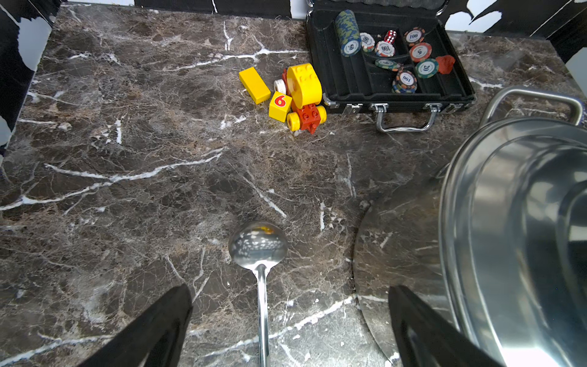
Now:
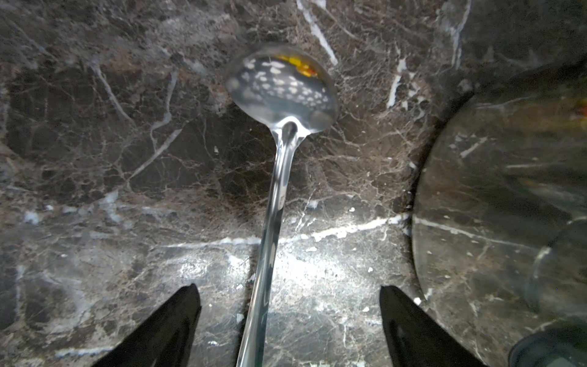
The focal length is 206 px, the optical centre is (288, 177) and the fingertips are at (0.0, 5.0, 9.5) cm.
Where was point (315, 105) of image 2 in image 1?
[275, 247]
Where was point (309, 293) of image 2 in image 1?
out of view
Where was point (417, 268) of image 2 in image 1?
[374, 335]
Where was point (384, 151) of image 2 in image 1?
[327, 256]
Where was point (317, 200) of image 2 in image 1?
[292, 299]
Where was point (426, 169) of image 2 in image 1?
[354, 260]
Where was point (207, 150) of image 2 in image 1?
[223, 285]
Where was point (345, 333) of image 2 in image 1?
out of view
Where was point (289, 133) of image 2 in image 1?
[262, 270]
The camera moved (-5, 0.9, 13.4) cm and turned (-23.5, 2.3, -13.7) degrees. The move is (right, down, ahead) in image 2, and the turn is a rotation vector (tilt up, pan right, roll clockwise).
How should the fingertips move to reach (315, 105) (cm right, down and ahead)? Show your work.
Match in image 1: (275, 247)
Lens distortion: small
Without the rotation = (275, 247) rotated by (23.5, -2.3, 13.7) degrees = (262, 155)
Disparity in x = 262 - 315 = -53 px
Pixels from centre = 262 - 288 = -26 px
Depth = (focal length * move right - pixels from centre * move ahead) / disparity = (206 * (-5) - (-26) * 13.4) / (-53) = (-1030 - (-348.4)) / (-53) = -681.6 / (-53) = 12.9 cm
Right of the camera: about 1.7 cm
Down from the camera: about -4.3 cm
Offset = (right, down, depth) - fingertips = (1.7, -4.3, 12.9) - (0.0, 5.0, 9.5) = (1.7, -9.3, 3.4) cm
Would the fingertips close on that exact spot? no
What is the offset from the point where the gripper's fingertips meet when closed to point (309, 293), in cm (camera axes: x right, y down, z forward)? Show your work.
Match in image 1: out of view, so can't triangulate
Estimated depth: about 16.8 cm
Right of the camera: about 1.7 cm
Down from the camera: about 8.8 cm
Offset = (right, down, depth) - fingertips = (1.7, 8.8, 16.8) - (0.0, 5.0, 9.5) = (1.7, 3.8, 7.3) cm
Would the fingertips close on that exact spot? no
